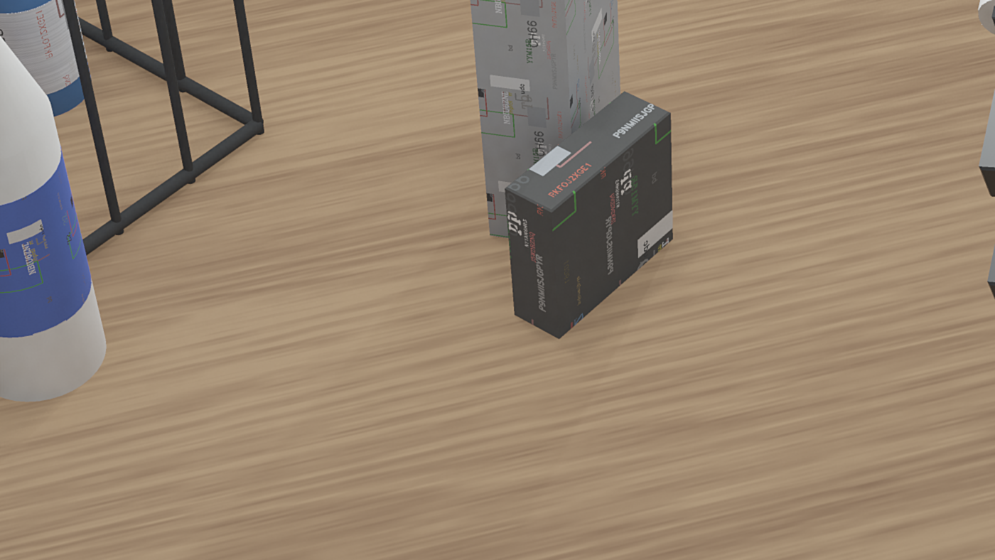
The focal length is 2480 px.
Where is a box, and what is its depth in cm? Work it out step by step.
Pixel: (590, 214)
Edges: (511, 281), (671, 141)
Size in the image = √((671 - 511)² + (281 - 141)²) = 213 px
True size ≈ 9.6 cm
Distance = focal length × true size / size in the image = 2480 × 9.6 / 213 = 111.8 cm
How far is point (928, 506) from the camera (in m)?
1.029
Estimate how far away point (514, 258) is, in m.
1.101
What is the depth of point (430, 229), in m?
1.175
